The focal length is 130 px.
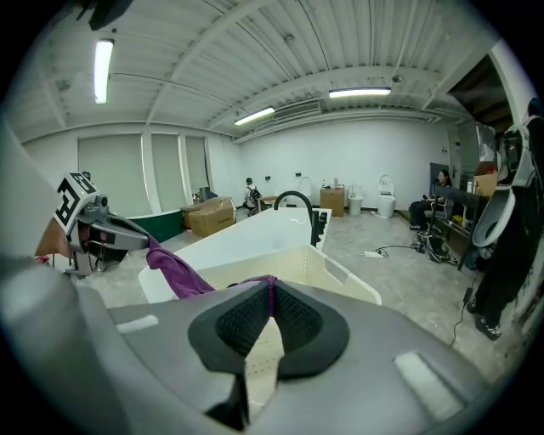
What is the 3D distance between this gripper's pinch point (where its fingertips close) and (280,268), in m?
0.30

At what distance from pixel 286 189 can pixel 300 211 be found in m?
3.05

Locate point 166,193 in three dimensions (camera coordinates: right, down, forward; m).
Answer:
(-2.775, -0.662, 2.855)

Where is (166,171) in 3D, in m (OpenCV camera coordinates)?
(-2.777, -1.254, 2.773)

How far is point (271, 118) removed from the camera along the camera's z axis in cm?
342.0

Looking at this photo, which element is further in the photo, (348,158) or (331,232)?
(348,158)

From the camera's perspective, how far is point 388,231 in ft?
6.30

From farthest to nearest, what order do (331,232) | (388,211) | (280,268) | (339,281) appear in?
(388,211) > (331,232) > (280,268) > (339,281)

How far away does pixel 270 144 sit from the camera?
4159mm

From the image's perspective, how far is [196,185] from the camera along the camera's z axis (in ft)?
11.97

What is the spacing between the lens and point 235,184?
4821 millimetres

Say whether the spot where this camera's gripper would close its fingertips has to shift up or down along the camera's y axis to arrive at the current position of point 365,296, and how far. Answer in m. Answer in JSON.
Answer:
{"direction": "down", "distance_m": 0.094}

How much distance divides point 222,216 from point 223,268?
246.7 cm

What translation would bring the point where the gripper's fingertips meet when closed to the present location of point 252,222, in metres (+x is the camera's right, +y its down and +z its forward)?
(-0.173, -0.012, 1.155)

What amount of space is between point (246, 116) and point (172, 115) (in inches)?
76.15

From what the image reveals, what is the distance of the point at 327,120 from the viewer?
9.857ft

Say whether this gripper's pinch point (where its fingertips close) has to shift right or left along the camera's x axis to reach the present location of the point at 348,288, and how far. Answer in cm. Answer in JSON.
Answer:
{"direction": "right", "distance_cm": 17.4}

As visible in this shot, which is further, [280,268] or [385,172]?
[385,172]

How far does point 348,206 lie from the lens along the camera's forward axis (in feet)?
10.46

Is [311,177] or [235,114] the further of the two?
[311,177]

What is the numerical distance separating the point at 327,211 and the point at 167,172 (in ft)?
12.69

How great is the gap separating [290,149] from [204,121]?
283.5cm

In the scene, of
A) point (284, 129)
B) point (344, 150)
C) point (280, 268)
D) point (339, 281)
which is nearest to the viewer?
point (339, 281)

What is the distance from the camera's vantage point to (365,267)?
1.22 m

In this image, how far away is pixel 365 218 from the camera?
8.861 feet

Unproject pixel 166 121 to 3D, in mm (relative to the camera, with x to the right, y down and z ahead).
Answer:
(-2589, -2418, 2208)

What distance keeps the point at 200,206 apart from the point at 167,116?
8.237 ft
